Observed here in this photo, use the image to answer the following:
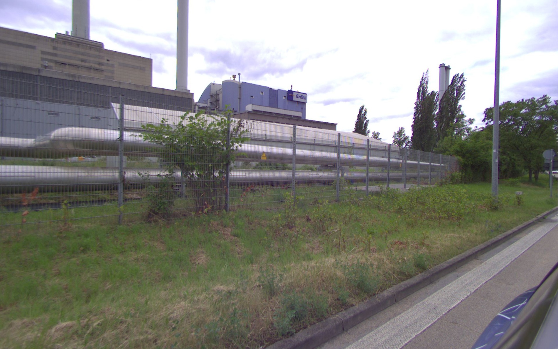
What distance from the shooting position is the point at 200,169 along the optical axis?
684cm

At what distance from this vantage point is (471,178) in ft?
95.8

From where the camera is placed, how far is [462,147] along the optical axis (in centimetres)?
2619

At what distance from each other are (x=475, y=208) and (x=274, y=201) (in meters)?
7.24

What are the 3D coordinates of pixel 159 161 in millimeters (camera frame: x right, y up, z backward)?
(-2466, 205, -6156)

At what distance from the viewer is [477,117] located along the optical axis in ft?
88.7

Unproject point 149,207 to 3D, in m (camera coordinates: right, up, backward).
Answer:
(-2.64, -0.73, -6.05)

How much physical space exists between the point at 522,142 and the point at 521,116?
13.1 ft

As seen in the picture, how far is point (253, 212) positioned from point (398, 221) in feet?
13.6

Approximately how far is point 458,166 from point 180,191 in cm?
2599

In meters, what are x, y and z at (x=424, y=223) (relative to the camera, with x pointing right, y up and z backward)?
(4.05, -1.38, -7.86)

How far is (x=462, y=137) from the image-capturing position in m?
26.6

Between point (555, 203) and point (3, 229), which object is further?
point (555, 203)

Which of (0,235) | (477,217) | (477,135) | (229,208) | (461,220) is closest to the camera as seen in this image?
(0,235)

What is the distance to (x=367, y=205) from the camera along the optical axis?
10413 millimetres

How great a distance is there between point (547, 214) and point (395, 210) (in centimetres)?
575

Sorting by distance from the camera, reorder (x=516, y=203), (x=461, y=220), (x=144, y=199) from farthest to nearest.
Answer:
(x=516, y=203) → (x=461, y=220) → (x=144, y=199)

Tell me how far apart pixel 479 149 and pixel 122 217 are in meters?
32.7

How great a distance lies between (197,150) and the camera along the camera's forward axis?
23.7 feet

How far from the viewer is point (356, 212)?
8609mm

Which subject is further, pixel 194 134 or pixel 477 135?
pixel 477 135

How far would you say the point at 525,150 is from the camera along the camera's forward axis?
34331 mm

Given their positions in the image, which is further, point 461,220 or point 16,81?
point 461,220
